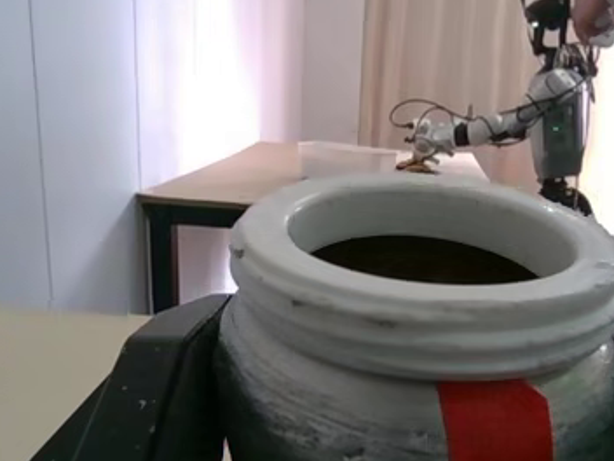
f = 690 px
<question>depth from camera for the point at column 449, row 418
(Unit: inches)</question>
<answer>2.5 inches</answer>
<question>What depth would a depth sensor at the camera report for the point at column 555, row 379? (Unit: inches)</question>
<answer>2.6 inches</answer>
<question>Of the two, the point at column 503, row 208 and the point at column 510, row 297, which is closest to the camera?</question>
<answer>the point at column 510, row 297</answer>
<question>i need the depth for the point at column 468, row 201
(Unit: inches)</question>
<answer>3.5 inches</answer>
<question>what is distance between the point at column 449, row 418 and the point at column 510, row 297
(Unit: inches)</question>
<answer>0.5 inches</answer>
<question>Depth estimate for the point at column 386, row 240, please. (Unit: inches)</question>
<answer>3.7 inches</answer>
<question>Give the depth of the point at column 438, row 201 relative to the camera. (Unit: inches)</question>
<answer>3.6 inches</answer>
